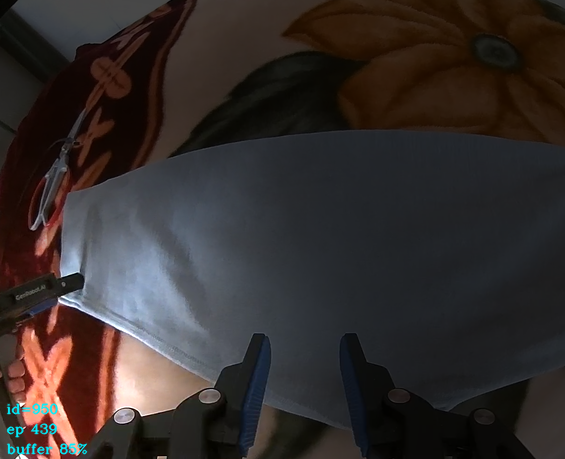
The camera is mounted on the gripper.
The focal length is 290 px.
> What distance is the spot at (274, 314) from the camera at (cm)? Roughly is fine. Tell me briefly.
Looks like 18 cm.
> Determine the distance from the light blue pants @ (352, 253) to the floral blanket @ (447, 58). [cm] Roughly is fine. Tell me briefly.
approx 26 cm
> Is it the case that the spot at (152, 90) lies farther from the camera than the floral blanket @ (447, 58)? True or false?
True
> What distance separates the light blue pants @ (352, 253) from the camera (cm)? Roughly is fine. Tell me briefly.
It's 18 cm away.
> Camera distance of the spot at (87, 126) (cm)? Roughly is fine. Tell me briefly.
It's about 37 cm away.
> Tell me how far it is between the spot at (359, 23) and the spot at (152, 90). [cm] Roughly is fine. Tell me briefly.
approx 28 cm
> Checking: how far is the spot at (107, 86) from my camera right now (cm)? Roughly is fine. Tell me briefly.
37 cm from the camera.
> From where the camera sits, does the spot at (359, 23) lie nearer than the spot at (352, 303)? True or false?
False
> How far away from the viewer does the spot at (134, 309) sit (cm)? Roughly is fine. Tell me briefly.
I'd estimate 21 cm.
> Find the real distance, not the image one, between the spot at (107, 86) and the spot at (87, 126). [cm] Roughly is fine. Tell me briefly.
Somewhere around 8 cm.
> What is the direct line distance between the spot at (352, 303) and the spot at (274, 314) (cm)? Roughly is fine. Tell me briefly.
~5 cm
